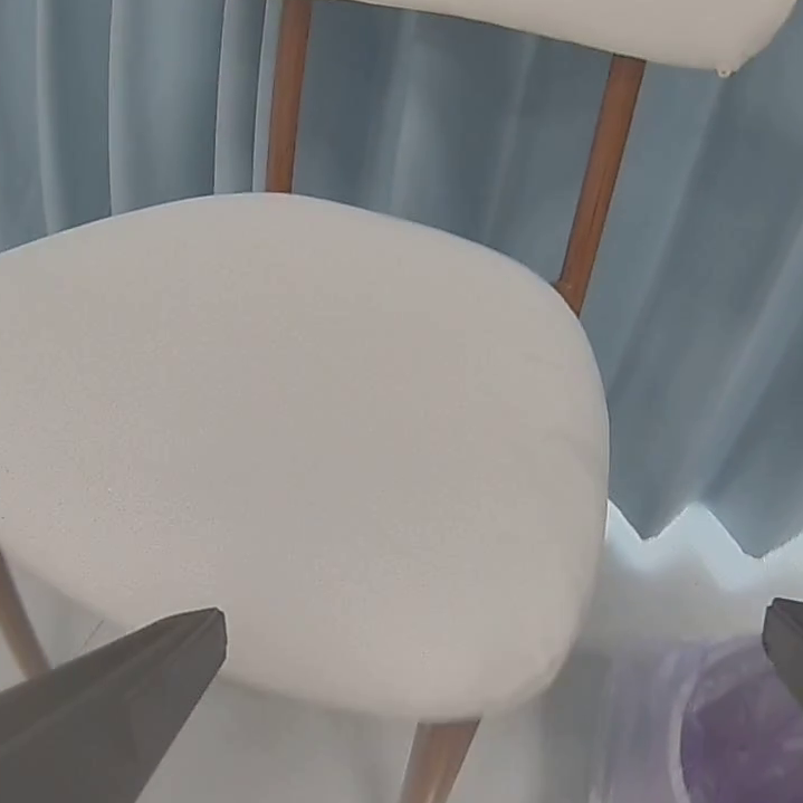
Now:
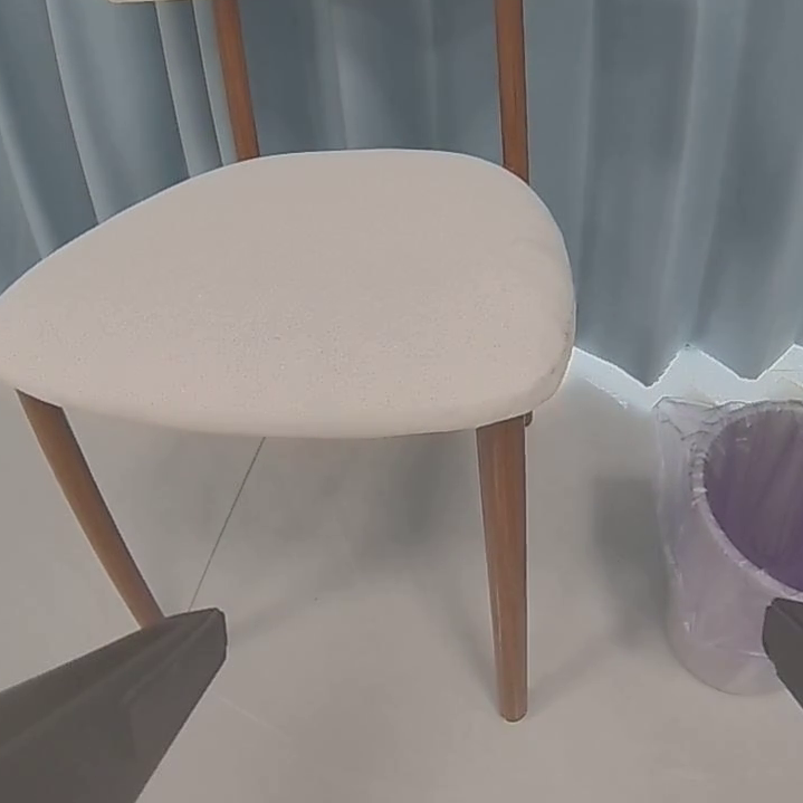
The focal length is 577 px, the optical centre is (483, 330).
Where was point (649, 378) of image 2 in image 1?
[647, 531]
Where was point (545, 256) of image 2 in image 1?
[585, 468]
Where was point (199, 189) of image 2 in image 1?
[212, 217]
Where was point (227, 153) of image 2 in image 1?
[258, 172]
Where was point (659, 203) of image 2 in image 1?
[717, 358]
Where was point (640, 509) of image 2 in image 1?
[593, 686]
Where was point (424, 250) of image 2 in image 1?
[434, 416]
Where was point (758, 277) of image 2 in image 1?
[797, 459]
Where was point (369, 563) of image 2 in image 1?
hidden
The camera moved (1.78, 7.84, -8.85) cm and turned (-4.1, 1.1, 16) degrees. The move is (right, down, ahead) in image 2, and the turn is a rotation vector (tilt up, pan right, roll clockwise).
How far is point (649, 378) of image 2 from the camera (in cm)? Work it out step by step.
In image 1: (647, 531)
Lens distortion: too large to triangulate
Estimated depth ~ 85.9 cm
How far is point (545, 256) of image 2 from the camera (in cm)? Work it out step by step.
In image 1: (585, 468)
Lens distortion: small
With the camera's turn undone = (585, 468) rotated by (4.1, -1.1, -16) degrees = (600, 394)
Parallax in y = 394 - 256 = 138 px
Pixels from centre = 394 - 330 = 64 px
Depth = (focal length * move down - pixels from centre * move ahead) / parallax = (577 * 7.84 - 64 * (-8.85)) / 138 = (4523.68 - (-566.4)) / 138 = 5090.08 / 138 = 36.9 cm
